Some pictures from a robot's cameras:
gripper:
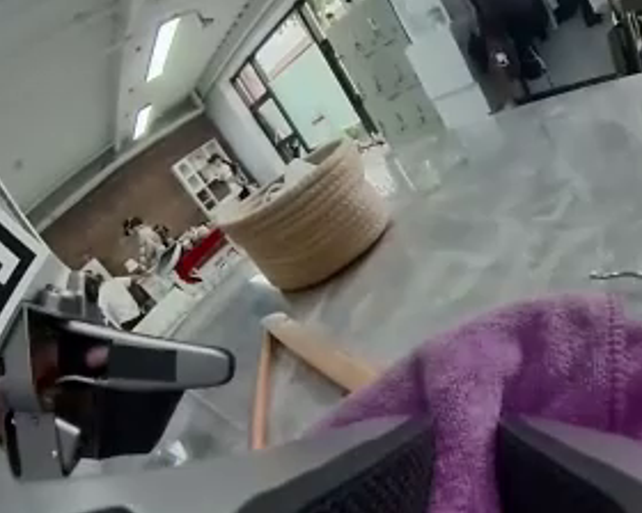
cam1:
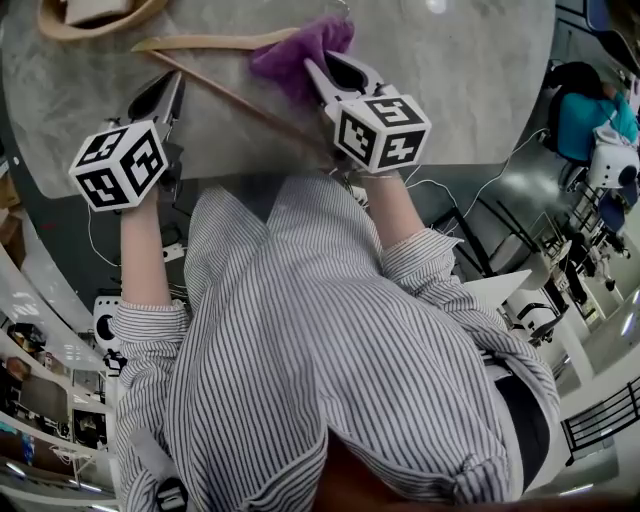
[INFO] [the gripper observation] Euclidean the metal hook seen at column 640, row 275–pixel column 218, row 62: 21 ft.
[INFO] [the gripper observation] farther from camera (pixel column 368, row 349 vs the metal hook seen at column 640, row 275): Pixel column 368, row 349.
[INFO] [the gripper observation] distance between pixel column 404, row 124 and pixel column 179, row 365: 12 ft.
